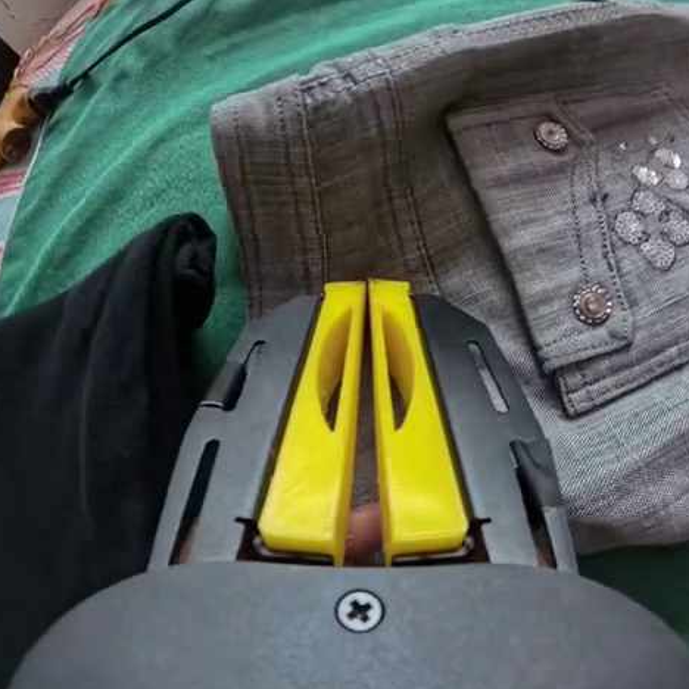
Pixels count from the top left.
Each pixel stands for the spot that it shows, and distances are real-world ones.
Determine the distance from the spot at pixel <40, 230> to the spot at pixel <21, 432>.
=> It's about 205mm.
The spot at pixel <203, 267> and the spot at pixel <196, 633>: distance?
=> My estimate is 189mm.
Give me the range from the camera to the spot at pixel <146, 5>.
=> I'd estimate 369mm.
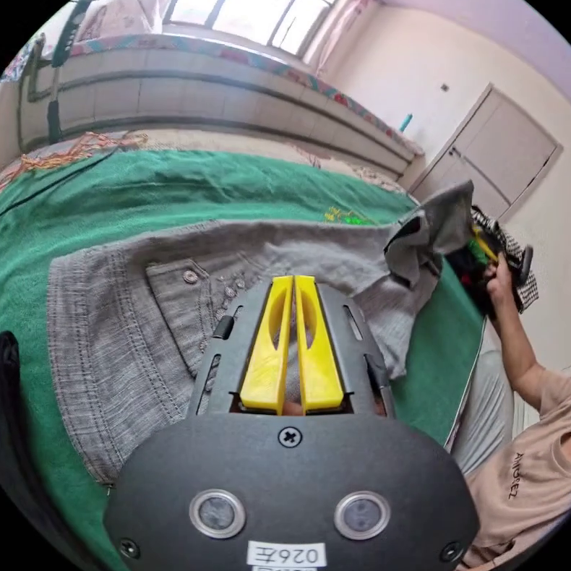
Determine the distance from the spot at pixel <152, 221> to the spot at pixel <262, 199>.
=> It's about 263mm.
The spot at pixel <160, 293> and the spot at pixel <423, 316>: distance?
=> My estimate is 565mm.
Give me the range from the camera to the spot at pixel <277, 244>.
=> I'd estimate 353mm.
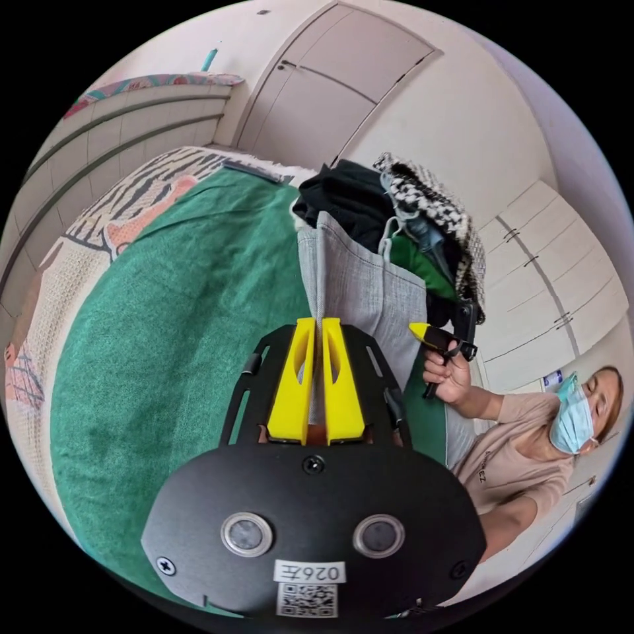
Determine the distance from the spot at pixel <295, 256> to the spot at pixel <218, 382>.
=> It's about 318mm.
The spot at pixel <380, 222> and the spot at pixel <165, 261>: distance?
=> My estimate is 426mm.
Give me the range from the camera to the spot at pixel <380, 222>.
=> I'd estimate 348mm.
